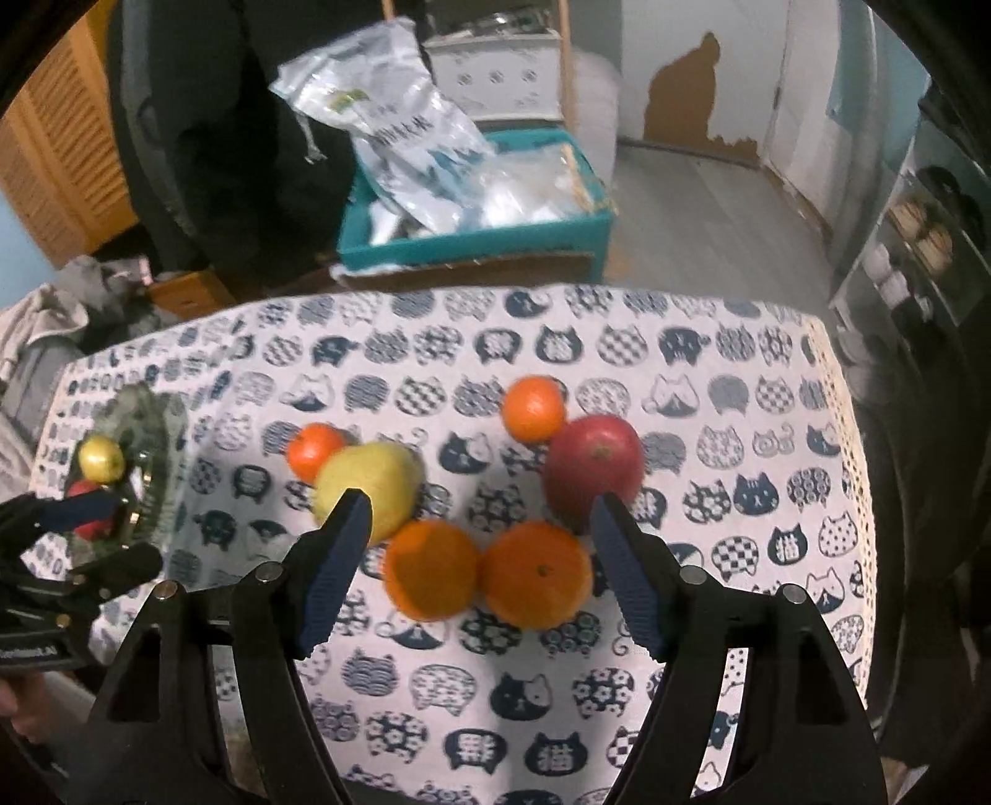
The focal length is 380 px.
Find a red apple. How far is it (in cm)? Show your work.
Location: (596, 454)
Endpoints: (545, 494), (640, 441)
Size in the image = sqrt((640 - 545)^2 + (494 - 441)^2) = 109 px
Real size ≈ 6.9 cm
Distance = focal length * real size / size in the image = 380 * 6.9 / 109 = 24.1 cm
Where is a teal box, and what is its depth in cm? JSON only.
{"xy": [586, 233], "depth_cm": 42.8}
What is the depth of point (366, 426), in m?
0.303
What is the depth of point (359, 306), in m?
0.342
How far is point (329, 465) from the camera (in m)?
0.224
